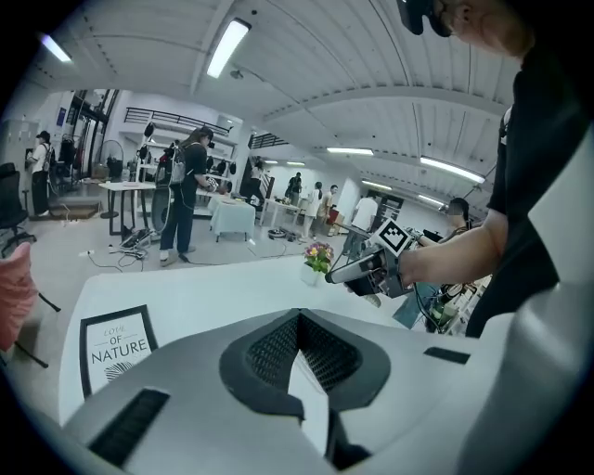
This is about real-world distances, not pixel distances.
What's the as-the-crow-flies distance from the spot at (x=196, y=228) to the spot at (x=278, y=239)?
1.76 m
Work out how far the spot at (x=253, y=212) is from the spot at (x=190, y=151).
Approximately 1.43 m.
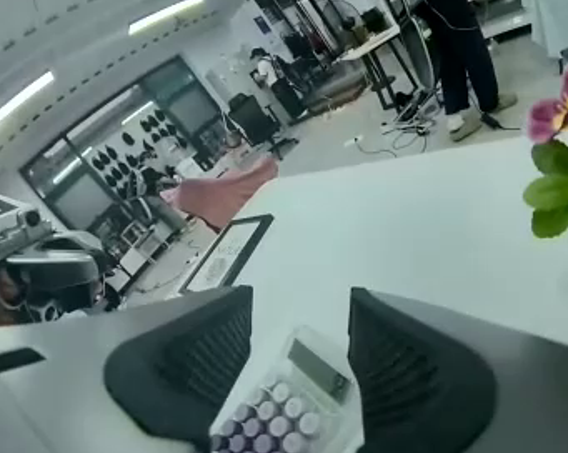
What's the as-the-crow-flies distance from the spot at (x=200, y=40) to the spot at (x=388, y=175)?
5.28 m
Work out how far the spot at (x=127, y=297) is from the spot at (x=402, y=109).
Approximately 4.63 m.
